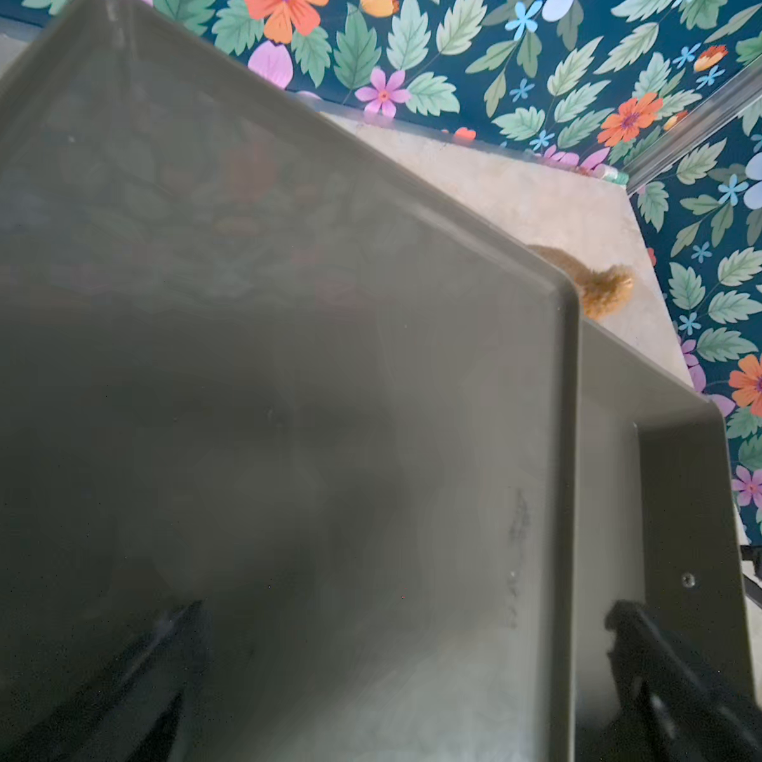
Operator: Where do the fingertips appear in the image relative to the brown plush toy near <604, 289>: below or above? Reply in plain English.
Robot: The fingertips appear below the brown plush toy near <604, 289> in the image.
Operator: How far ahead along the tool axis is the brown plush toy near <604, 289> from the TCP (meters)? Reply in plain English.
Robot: The brown plush toy near <604, 289> lies ahead of the gripper tips, along the gripper axis, by 0.239 meters.
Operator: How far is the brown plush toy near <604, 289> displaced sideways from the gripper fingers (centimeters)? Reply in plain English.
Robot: The horizontal offset in the image from the tool tip to the brown plush toy near <604, 289> is 13.5 centimeters to the right.
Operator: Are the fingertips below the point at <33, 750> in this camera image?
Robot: No.
